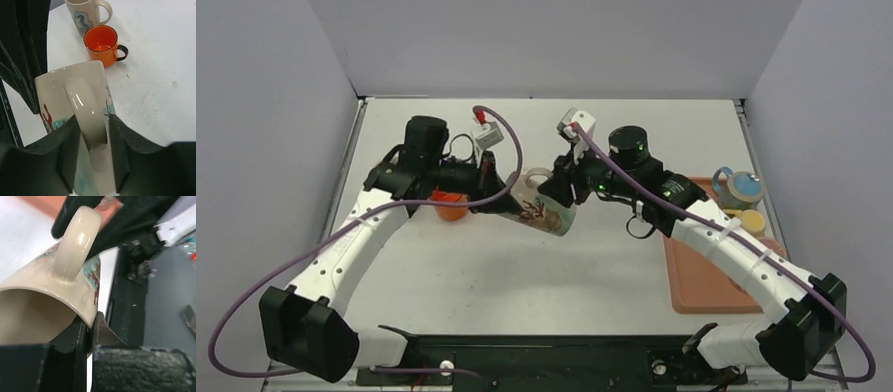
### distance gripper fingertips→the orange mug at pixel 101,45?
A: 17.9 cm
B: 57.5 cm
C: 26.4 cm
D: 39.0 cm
D

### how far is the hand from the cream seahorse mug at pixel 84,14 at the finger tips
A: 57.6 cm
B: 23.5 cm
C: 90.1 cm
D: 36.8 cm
D

